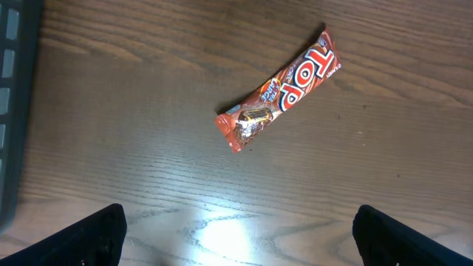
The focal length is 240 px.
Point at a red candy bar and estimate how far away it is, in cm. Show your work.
Pixel: (247, 118)
Edges: (225, 135), (335, 47)
Span in the image = √((335 - 225)² + (135 - 47)²) = 141 px
Physical span ≈ 16.8 cm
Distance = focal length · physical span / span in the image = 240 · 16.8 / 141 = 28.6 cm
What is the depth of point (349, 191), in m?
0.34
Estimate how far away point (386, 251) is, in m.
0.07
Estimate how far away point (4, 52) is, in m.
0.22
